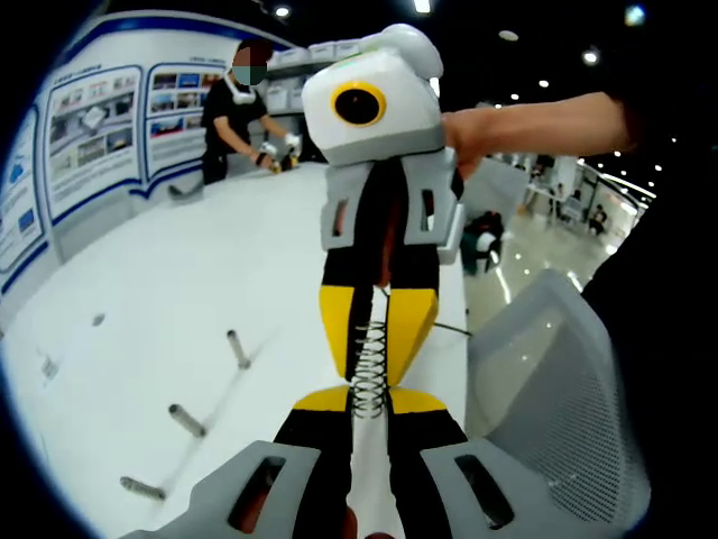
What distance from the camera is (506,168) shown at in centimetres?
99.6

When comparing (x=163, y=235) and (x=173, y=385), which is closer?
(x=173, y=385)

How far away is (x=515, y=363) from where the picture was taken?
0.239 metres

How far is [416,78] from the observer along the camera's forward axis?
87 millimetres

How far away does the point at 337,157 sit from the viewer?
0.442 feet

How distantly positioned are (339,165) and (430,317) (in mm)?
109

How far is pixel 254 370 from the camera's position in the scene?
246 millimetres

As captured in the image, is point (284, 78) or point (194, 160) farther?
point (284, 78)

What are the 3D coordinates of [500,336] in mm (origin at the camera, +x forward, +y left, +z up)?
(277, -187, -83)

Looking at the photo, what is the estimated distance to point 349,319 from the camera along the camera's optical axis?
113 millimetres

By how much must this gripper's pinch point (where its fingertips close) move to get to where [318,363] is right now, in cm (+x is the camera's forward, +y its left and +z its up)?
(15.3, 5.7, -4.7)

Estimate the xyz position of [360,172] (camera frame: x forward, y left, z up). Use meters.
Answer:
(0.138, 0.001, 0.063)

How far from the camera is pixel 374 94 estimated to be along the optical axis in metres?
0.088

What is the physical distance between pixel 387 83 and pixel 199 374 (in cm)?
32.7

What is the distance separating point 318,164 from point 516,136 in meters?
1.650

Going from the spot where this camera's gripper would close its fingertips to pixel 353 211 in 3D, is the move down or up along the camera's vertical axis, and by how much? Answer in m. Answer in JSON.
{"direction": "up", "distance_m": 0.094}

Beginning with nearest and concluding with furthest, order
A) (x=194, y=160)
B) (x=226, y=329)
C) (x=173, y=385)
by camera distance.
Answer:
(x=173, y=385), (x=226, y=329), (x=194, y=160)

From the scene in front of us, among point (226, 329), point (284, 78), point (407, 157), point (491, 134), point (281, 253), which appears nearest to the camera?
point (407, 157)

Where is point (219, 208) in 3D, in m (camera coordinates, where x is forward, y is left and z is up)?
(0.696, 0.498, 0.231)

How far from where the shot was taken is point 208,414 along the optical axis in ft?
0.599

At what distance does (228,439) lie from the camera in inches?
6.57

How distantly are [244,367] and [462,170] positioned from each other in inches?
12.27

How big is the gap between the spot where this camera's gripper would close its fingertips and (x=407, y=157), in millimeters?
131

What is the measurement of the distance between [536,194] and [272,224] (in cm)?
551.2

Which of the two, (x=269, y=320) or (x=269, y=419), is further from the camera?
(x=269, y=320)

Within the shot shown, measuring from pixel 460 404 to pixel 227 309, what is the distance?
34.8 centimetres

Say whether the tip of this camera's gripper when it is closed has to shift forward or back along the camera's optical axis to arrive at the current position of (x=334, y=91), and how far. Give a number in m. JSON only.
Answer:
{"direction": "back", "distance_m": 0.027}
